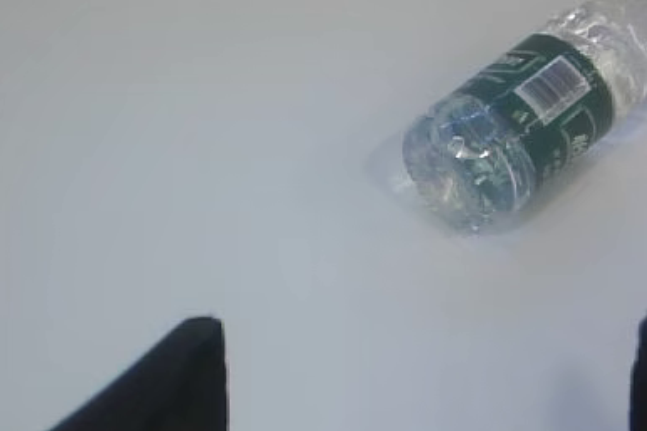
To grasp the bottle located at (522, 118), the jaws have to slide right.
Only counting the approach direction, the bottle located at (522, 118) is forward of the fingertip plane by 9.1 inches.
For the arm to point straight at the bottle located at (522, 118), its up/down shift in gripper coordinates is 1.4 inches down.
